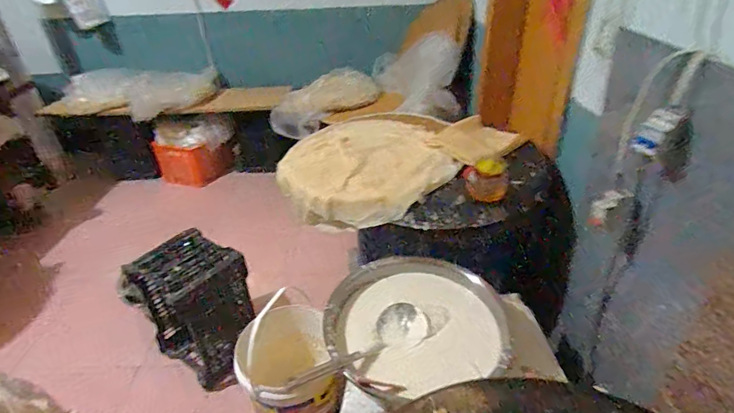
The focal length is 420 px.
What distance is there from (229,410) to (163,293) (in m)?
0.51

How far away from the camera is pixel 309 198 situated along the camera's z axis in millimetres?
1152

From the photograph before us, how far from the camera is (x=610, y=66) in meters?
0.97

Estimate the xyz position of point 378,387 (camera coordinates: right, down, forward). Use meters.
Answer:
(0.021, 0.337, 0.775)

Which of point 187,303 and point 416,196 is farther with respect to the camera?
point 187,303

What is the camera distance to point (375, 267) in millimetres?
1032

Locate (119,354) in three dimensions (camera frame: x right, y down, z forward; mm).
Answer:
(-1000, 596, 1681)

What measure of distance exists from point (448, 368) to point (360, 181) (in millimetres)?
525

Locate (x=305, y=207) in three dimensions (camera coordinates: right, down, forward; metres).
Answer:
(-0.173, 0.002, 1.169)

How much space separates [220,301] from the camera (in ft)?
5.40

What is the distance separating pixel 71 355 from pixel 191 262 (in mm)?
660

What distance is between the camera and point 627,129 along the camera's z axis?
0.79m

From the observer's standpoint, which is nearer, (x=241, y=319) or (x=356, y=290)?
(x=356, y=290)

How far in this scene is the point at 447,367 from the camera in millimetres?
831

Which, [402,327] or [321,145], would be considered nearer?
[402,327]

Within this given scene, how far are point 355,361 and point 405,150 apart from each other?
64.3 cm

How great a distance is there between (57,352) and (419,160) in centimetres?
162.9

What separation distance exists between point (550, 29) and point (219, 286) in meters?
1.45

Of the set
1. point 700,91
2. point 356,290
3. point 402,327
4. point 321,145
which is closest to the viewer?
point 700,91

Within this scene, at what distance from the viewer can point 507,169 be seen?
1.04 m

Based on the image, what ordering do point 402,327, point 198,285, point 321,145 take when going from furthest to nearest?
point 198,285
point 321,145
point 402,327

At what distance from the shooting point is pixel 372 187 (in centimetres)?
111.2

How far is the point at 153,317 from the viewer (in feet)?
5.61
